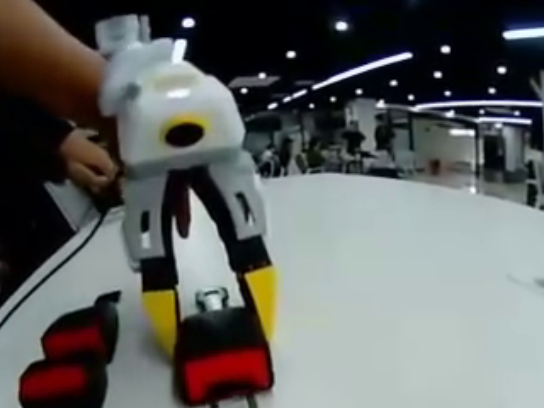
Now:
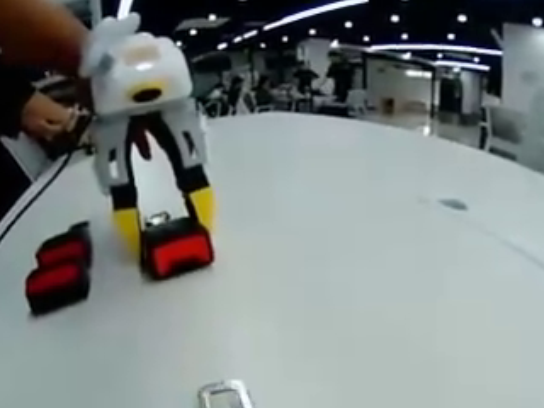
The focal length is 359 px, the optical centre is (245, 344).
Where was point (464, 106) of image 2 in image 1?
[508, 162]
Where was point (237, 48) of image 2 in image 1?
[286, 108]
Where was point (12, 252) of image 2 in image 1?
[32, 319]
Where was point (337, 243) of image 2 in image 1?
[434, 349]
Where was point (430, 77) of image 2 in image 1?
[474, 135]
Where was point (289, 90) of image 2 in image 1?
[339, 152]
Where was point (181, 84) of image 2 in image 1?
[229, 123]
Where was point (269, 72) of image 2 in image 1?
[319, 133]
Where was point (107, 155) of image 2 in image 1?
[139, 219]
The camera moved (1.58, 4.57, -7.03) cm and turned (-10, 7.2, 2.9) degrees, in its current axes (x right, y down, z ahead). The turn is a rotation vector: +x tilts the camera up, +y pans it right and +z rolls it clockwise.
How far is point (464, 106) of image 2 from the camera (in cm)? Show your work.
In image 1: (508, 162)
Lens distortion: too large to triangulate
Estimated depth ≈ 391.4 cm
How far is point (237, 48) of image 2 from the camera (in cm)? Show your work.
In image 1: (286, 108)
Lens distortion: too large to triangulate
Estimated depth ≈ 447.3 cm
